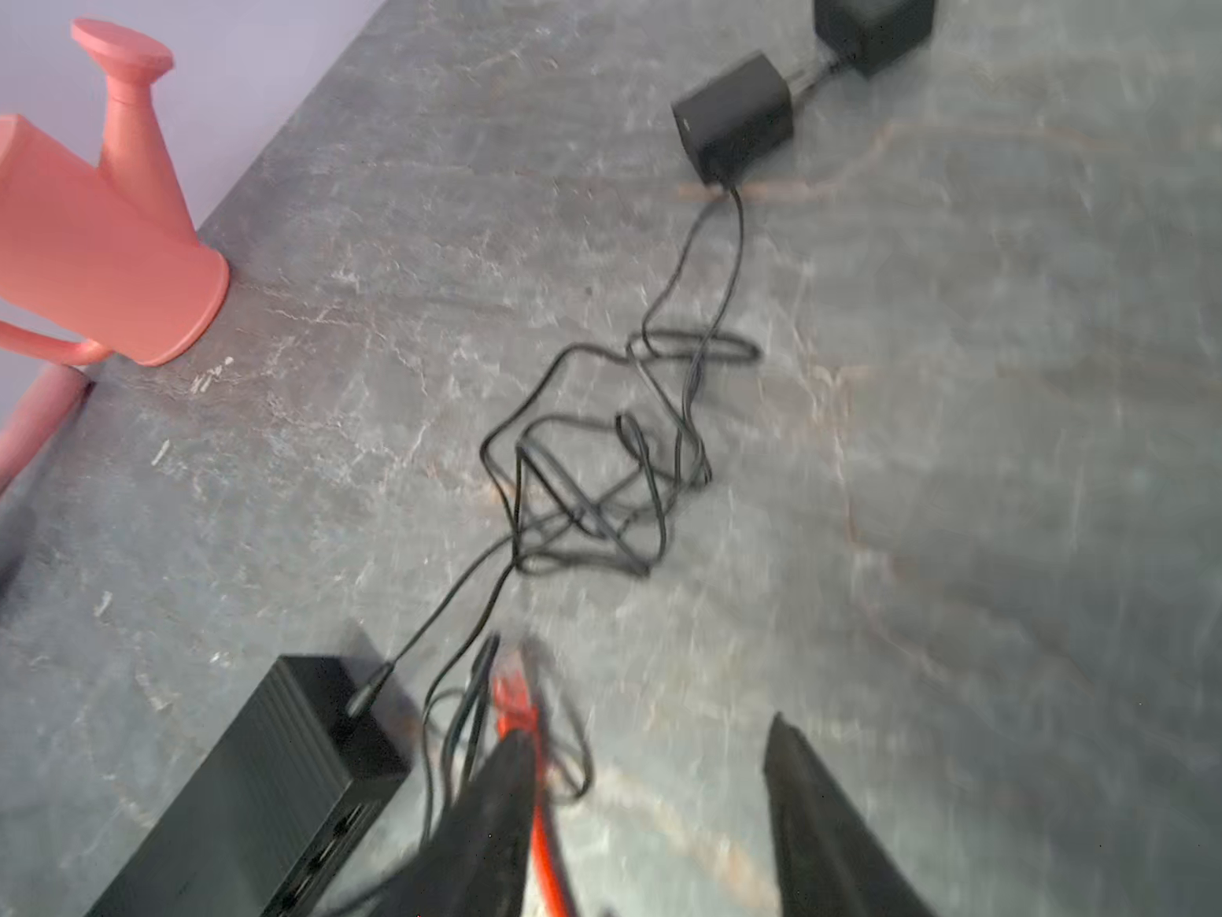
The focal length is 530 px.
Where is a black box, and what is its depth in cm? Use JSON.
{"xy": [234, 863], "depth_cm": 19.6}
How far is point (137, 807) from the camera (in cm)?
25.3
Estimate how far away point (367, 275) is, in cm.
34.0
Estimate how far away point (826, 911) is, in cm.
6.8
